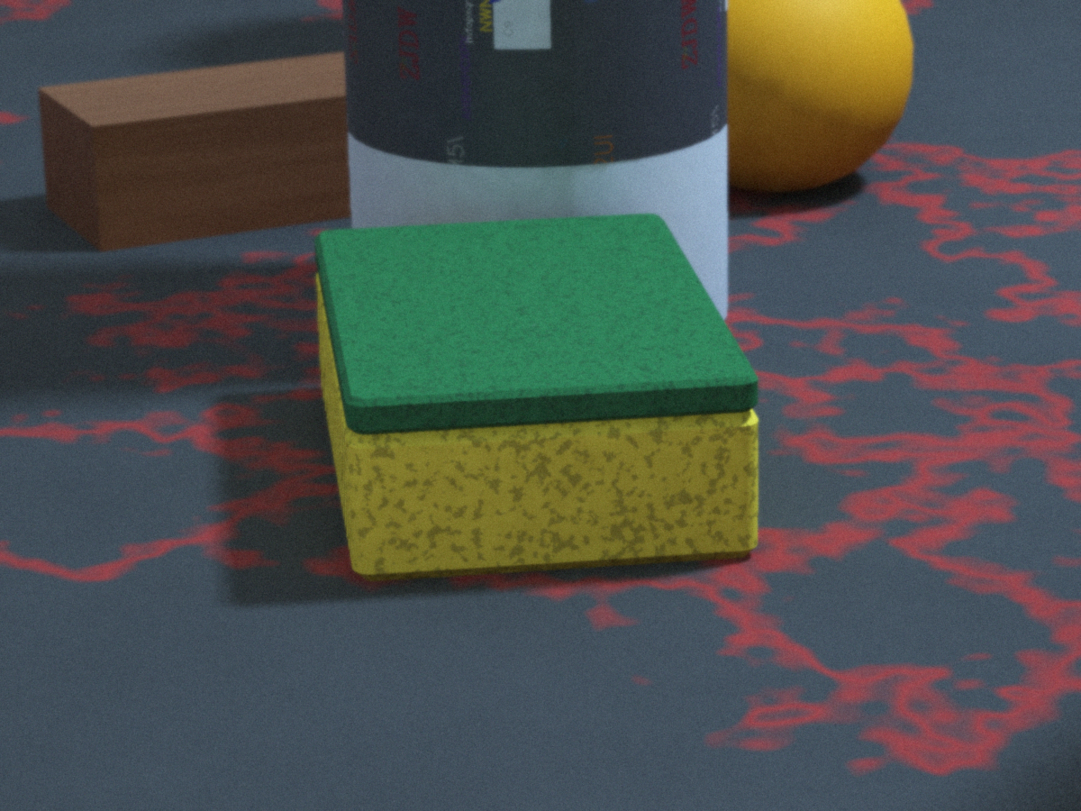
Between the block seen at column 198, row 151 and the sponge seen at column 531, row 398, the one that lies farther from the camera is the block.
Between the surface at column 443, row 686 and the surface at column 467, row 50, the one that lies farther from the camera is the surface at column 467, row 50.
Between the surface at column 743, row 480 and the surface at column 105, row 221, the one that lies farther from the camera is the surface at column 105, row 221.
